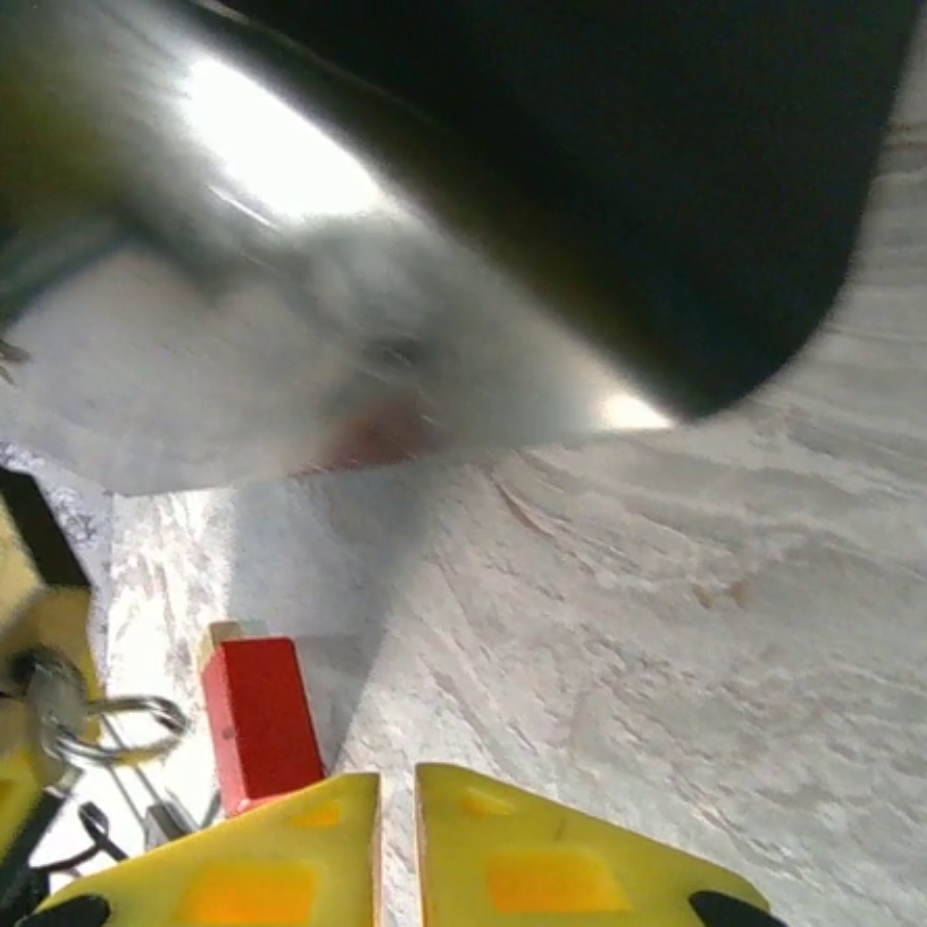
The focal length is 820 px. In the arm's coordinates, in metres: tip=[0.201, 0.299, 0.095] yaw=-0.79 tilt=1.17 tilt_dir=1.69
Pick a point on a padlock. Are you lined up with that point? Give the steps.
Padlock: pixel (3, 642)
Where the gripper would land if lowered vertically: (823, 752)
Error right in the picture ~ -0.019 m
Error up in the picture ~ 0.019 m
Picture right, in the arm's axes = (cos(yaw), sin(yaw)) = (cos(-0.79), sin(-0.79)) = (0.704, -0.710)
Picture up, in the arm's axes = (-sin(yaw), cos(yaw)) = (0.710, 0.704)
Move = error right * picture right + error up * picture up = -0.019 * (0.704, -0.710) + 0.019 * (0.710, 0.704) = (0.000, 0.027) m
Target = tip + move = (0.201, 0.299) + (0.000, 0.027) = (0.201, 0.326) m
Length of the move = sqrt(0.000**2 + 0.027**2) = 0.027 m
Lined up (within 0.02 m)? 0.027 >= 0.02, so no
